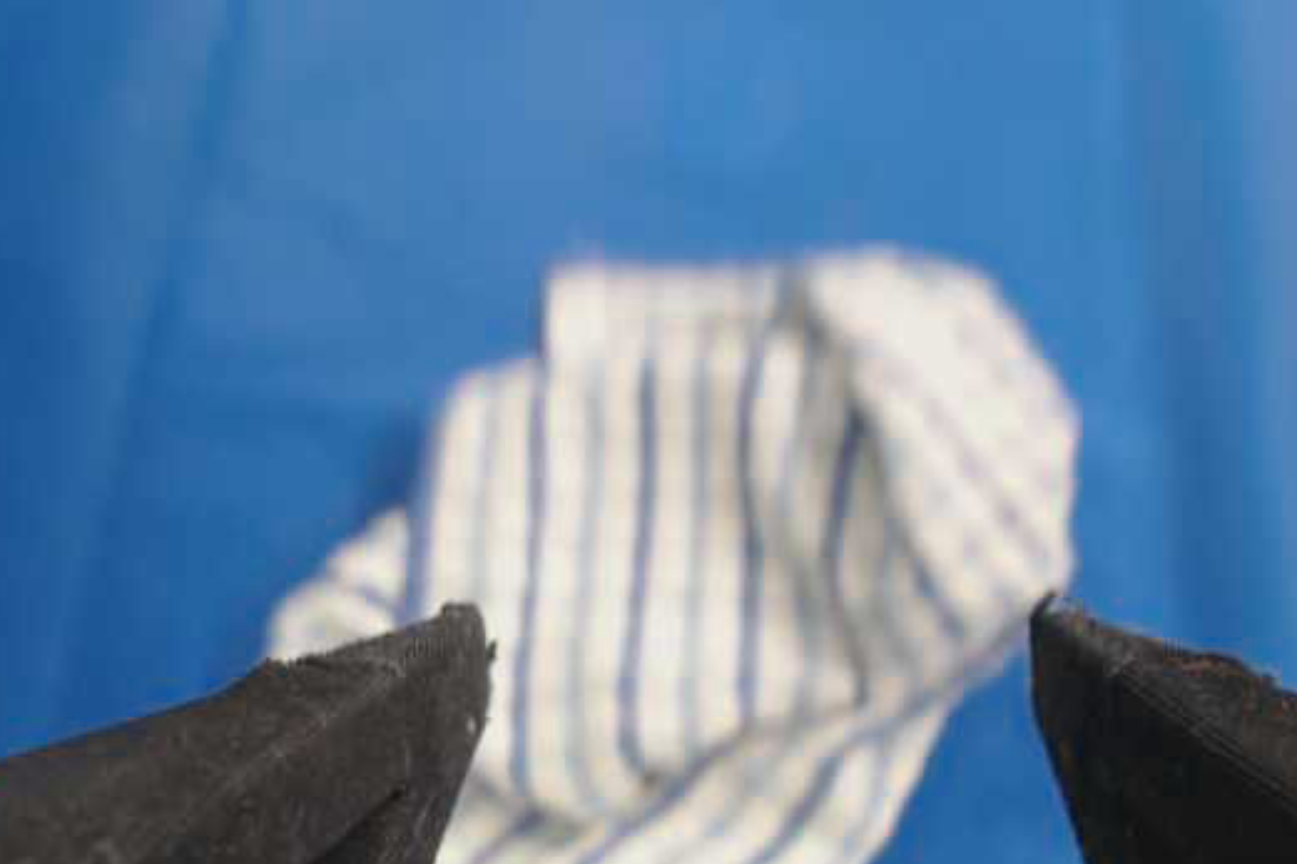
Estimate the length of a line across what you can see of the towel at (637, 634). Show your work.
Actual span ≈ 14.9 cm
Edge pixels: (423, 465), (890, 834)
Apparent span = √((890 − 423)² + (834 − 465)²) = 595 px
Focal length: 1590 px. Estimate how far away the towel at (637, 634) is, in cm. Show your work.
Depth = focal length × actual span / apparent span = 1590 × 14.9 / 595 = 39.8 cm
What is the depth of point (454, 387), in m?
0.445
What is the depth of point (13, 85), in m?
0.489
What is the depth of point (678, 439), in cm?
39.1
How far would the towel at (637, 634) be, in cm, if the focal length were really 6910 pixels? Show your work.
Depth = focal length × actual span / apparent span = 6910 × 14.9 / 595 = 173.0 cm
